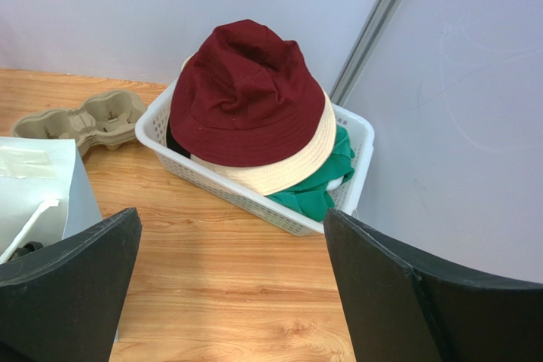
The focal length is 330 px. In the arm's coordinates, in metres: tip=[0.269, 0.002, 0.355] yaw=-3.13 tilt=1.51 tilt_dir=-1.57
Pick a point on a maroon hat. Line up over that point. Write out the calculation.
Maroon hat: pixel (248, 101)
Spot straight below the gripper: (193, 346)
Gap right in the picture ≈ 0.042 m
Gap up in the picture ≈ 0.259 m
Picture right, in the arm's axes = (cos(yaw), sin(yaw)) = (cos(-3.13), sin(-3.13)) = (-1.000, -0.012)
Picture up, in the arm's axes = (-sin(yaw), cos(yaw)) = (0.012, -1.000)
Move = gap right × picture right + gap up × picture up = 0.042 × (-1.000, -0.012) + 0.259 × (0.012, -1.000) = (-0.039, -0.260) m
Goal = tip + move = (0.269, 0.002) + (-0.039, -0.260) = (0.230, -0.258) m
Distance to move = √((-0.039)² + (-0.260)²) = 0.263 m
Lined up already (within 0.02 m)? 0.263 ≥ 0.02, so no
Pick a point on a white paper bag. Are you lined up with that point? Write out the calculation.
White paper bag: pixel (4, 191)
Spot straight below the gripper: (193, 346)
Gap right in the picture ≈ -0.197 m
Gap up in the picture ≈ 0.098 m
Picture right, in the arm's axes = (cos(yaw), sin(yaw)) = (cos(-3.13), sin(-3.13)) = (-1.000, -0.012)
Picture up, in the arm's axes = (-sin(yaw), cos(yaw)) = (0.012, -1.000)
Move = gap right × picture right + gap up × picture up = -0.197 × (-1.000, -0.012) + 0.098 × (0.012, -1.000) = (0.198, -0.096) m
Goal = tip + move = (0.269, 0.002) + (0.198, -0.096) = (0.467, -0.094) m
Distance to move = √(0.198² + (-0.096)²) = 0.220 m
Lined up (within 0.02 m)? 0.220 ≥ 0.02, so no
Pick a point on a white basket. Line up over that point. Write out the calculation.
White basket: pixel (297, 224)
Spot straight below the gripper: (193, 346)
Gap right in the picture ≈ 0.140 m
Gap up in the picture ≈ 0.158 m
Picture right, in the arm's axes = (cos(yaw), sin(yaw)) = (cos(-3.13), sin(-3.13)) = (-1.000, -0.012)
Picture up, in the arm's axes = (-sin(yaw), cos(yaw)) = (0.012, -1.000)
Move = gap right × picture right + gap up × picture up = 0.140 × (-1.000, -0.012) + 0.158 × (0.012, -1.000) = (-0.138, -0.160) m
Goal = tip + move = (0.269, 0.002) + (-0.138, -0.160) = (0.131, -0.158) m
Distance to move = √((-0.138)² + (-0.160)²) = 0.211 m
Lined up already (within 0.02 m)? 0.211 ≥ 0.02, so no
